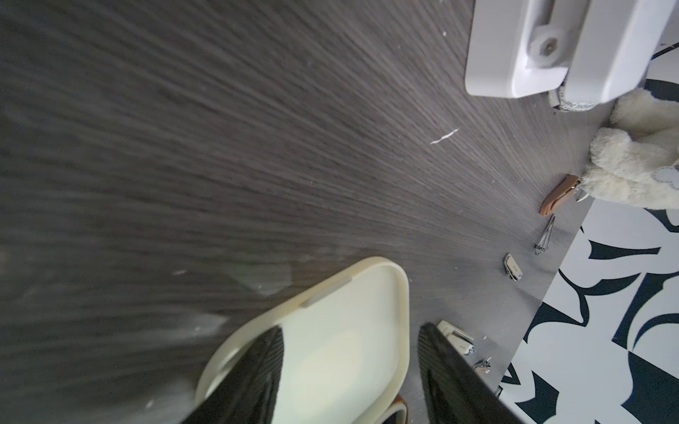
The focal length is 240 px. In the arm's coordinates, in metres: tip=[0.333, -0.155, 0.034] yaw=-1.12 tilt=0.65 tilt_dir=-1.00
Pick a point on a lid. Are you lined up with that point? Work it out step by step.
Lid: at (342, 330)
Where the gripper would land, going straight down: (324, 313)
Gap right in the image: about 0.009 m
Gap up in the image: about -0.016 m
Image right, in the arm's axes = (cos(yaw), sin(yaw)) = (cos(-1.12), sin(-1.12)) = (0.436, -0.900)
Image up, in the arm's axes = (-sin(yaw), cos(yaw)) = (0.900, 0.436)
Move = gap right * image right + gap up * image up = 0.009 * (0.436, -0.900) + (-0.016) * (0.900, 0.436) = (-0.010, -0.015) m
New position = tip + move = (0.333, -0.155) + (-0.010, -0.015) = (0.323, -0.170) m
Distance to move = sqrt((-0.010)^2 + (-0.015)^2) = 0.018 m
Lined up (within 0.02 m)? 0.018 < 0.02, so yes
